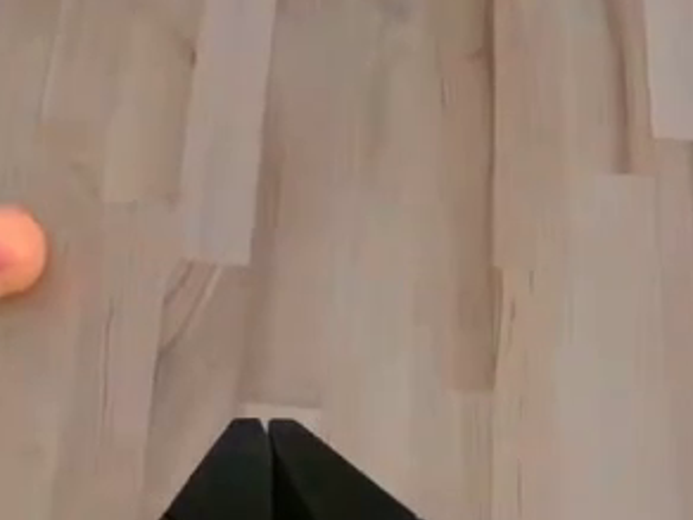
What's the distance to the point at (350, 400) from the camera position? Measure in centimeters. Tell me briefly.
42 centimeters from the camera.
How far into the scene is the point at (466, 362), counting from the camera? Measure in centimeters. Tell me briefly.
Roughly 44 centimeters from the viewpoint.
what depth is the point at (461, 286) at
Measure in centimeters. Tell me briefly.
Roughly 46 centimeters from the viewpoint.
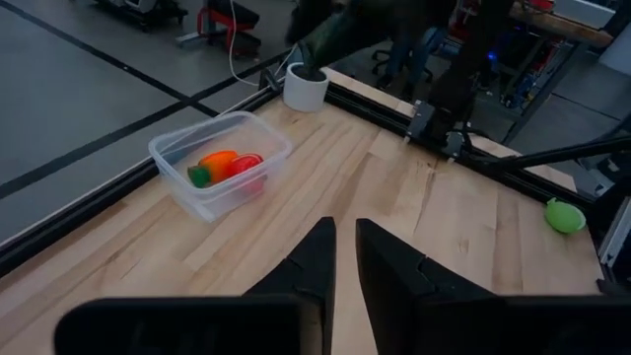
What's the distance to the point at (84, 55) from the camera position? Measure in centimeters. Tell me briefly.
231 centimeters from the camera.
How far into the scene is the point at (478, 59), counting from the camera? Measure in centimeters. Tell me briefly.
Roughly 58 centimeters from the viewpoint.
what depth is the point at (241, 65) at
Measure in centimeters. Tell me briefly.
Roughly 278 centimeters from the viewpoint.
